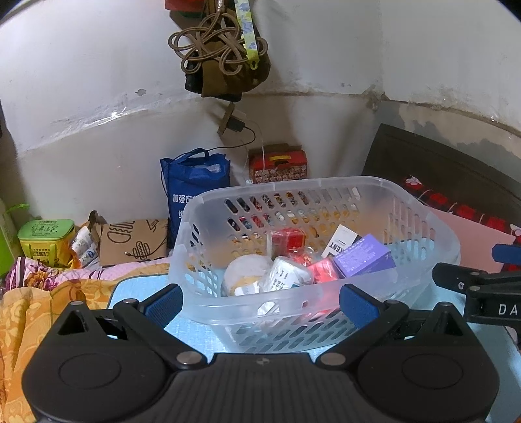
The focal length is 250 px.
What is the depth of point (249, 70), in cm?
61.7
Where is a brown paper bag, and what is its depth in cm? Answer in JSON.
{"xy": [133, 241], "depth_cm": 87.1}
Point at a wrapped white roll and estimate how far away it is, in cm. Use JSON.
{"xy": [286, 273], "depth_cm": 21.2}
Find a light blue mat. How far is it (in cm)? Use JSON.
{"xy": [195, 338], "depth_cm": 27.0}
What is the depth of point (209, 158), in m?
0.889
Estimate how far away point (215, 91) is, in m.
0.636
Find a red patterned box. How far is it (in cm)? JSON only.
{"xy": [276, 164], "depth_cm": 100.3}
